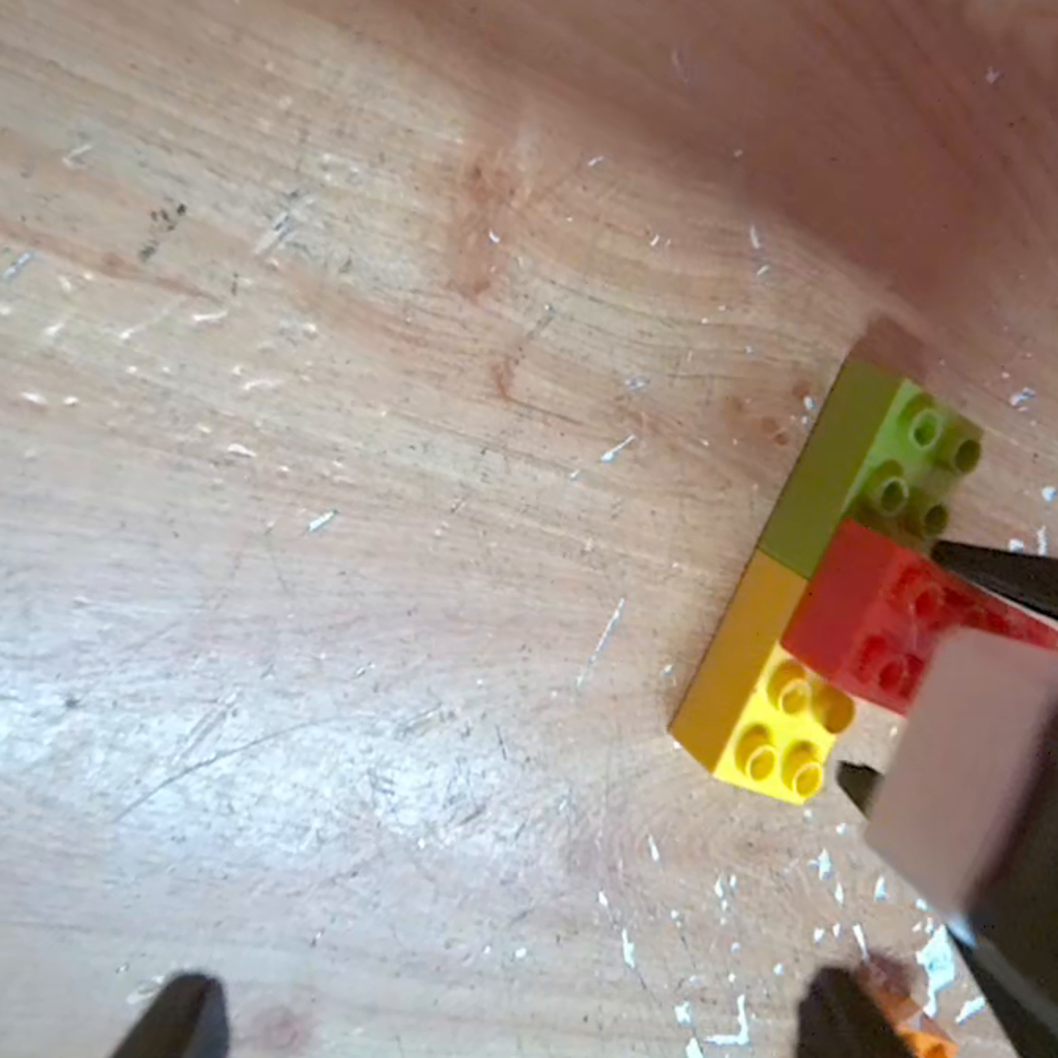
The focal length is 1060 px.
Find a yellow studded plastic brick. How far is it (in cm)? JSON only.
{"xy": [762, 716], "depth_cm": 25.1}
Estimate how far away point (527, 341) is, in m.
0.218
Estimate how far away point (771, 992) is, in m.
0.302
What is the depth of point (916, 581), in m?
0.233
